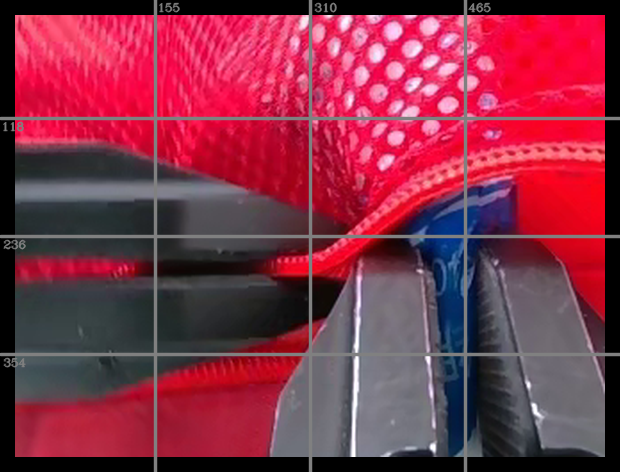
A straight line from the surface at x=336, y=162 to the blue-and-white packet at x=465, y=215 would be 2.4 cm long.
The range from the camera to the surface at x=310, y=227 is 9.5 cm.
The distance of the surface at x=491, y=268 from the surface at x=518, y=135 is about 2.2 cm.
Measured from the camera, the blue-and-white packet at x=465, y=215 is 8.4 cm away.
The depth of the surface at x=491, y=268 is 7.6 cm.
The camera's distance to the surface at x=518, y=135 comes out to 8.7 cm.
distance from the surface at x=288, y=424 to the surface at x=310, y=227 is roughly 3.6 cm
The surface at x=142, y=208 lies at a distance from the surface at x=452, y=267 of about 4.0 cm.
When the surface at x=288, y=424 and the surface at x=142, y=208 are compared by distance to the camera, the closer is the surface at x=288, y=424.
